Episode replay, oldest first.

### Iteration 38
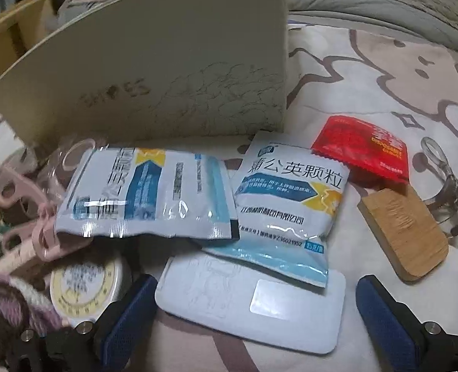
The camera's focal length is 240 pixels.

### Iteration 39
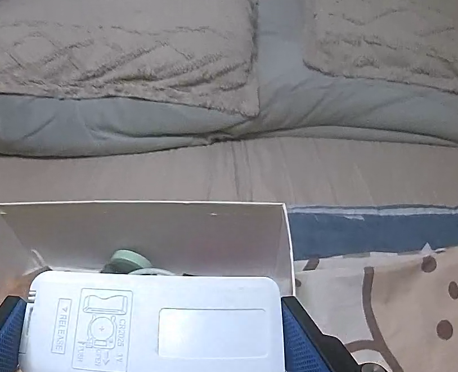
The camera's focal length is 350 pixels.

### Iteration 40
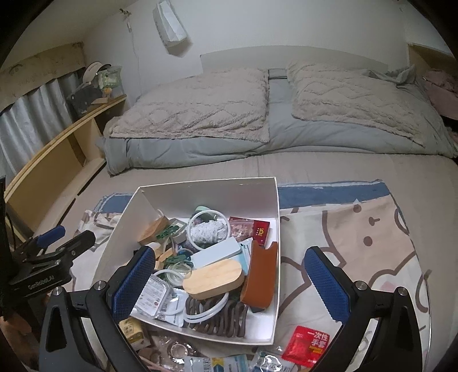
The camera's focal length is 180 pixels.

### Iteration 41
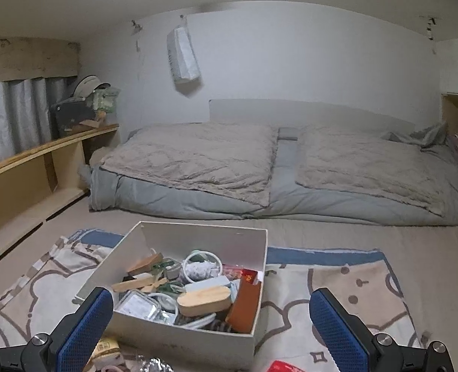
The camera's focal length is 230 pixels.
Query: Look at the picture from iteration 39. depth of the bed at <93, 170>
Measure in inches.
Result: 22.6 inches.
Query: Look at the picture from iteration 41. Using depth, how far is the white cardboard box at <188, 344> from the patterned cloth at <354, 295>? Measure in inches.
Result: 14.5 inches.
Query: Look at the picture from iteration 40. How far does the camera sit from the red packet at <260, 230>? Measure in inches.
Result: 13.3 inches.
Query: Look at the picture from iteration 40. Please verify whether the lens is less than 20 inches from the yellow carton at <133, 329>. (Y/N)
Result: Y.
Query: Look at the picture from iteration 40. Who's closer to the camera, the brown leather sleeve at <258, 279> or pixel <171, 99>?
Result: The brown leather sleeve at <258, 279>.
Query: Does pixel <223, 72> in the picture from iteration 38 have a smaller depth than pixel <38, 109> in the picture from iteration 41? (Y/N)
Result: Y.
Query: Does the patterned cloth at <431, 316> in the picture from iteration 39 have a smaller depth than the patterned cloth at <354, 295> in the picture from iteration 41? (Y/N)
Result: Y.
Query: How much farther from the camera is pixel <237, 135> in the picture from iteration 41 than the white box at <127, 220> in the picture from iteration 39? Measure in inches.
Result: 27.2 inches.
